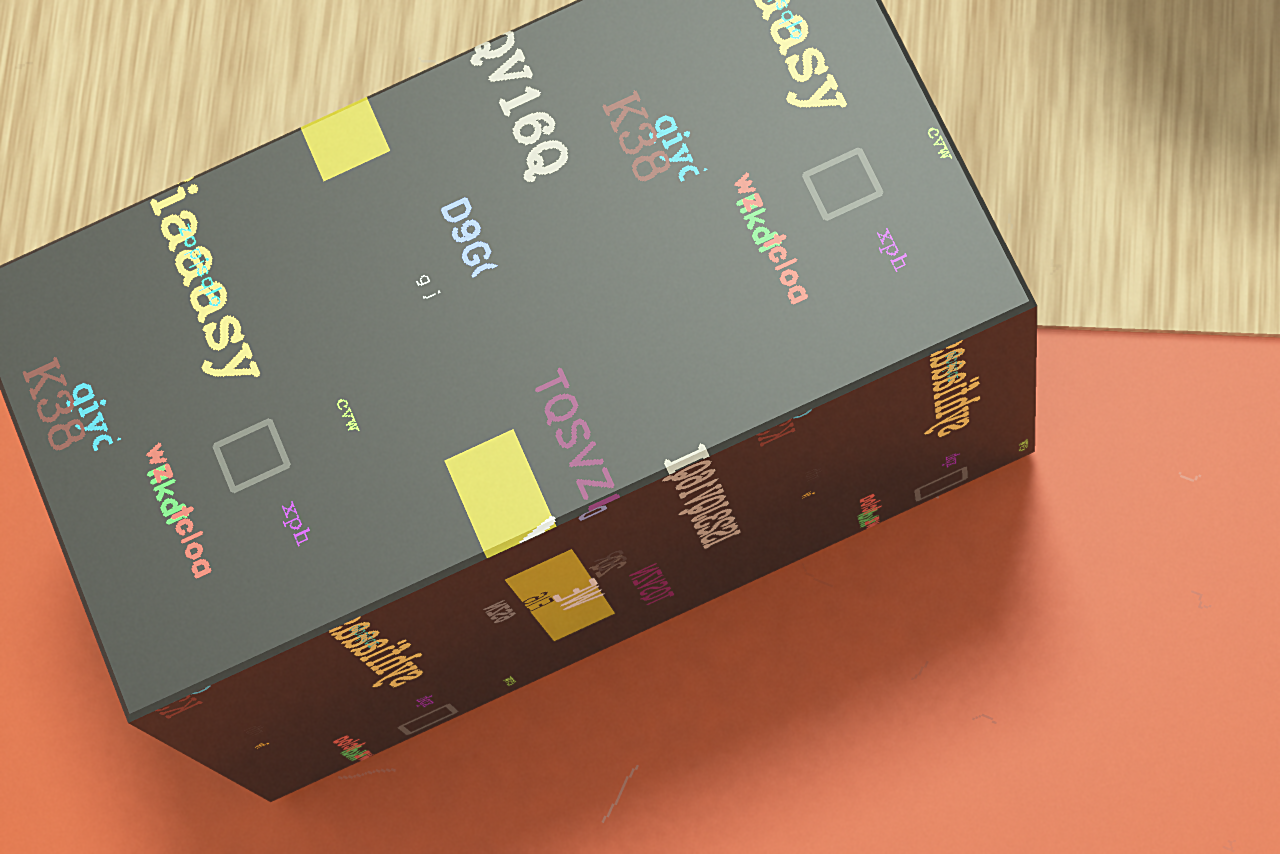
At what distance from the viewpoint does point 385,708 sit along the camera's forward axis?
41.8 cm

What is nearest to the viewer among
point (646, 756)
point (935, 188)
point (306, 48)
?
point (935, 188)

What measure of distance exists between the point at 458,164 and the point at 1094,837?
139 mm

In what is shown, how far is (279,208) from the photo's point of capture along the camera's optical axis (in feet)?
1.27

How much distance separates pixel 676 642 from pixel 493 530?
0.08 meters

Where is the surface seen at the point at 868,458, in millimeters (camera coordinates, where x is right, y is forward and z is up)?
(32, 403, -4)

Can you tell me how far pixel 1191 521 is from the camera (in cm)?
43.7

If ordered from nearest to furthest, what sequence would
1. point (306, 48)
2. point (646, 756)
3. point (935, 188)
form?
point (935, 188), point (646, 756), point (306, 48)

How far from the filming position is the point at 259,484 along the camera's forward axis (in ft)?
1.23

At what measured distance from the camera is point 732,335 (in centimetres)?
37.3

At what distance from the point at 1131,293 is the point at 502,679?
0.375 ft

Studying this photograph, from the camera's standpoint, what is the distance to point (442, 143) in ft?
1.26

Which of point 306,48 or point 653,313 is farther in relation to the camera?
point 306,48

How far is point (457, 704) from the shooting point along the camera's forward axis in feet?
1.42

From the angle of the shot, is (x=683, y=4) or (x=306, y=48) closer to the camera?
(x=683, y=4)

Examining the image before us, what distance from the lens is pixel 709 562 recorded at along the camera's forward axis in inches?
16.51

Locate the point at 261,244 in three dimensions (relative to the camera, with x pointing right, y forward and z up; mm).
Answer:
(-51, 385, 24)

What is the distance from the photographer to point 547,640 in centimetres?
42.1

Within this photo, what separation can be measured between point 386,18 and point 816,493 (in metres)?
0.12

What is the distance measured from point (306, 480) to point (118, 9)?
0.453ft

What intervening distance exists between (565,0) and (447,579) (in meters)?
0.14

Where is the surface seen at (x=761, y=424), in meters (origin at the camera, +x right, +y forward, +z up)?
(0.016, 0.370, 0.000)
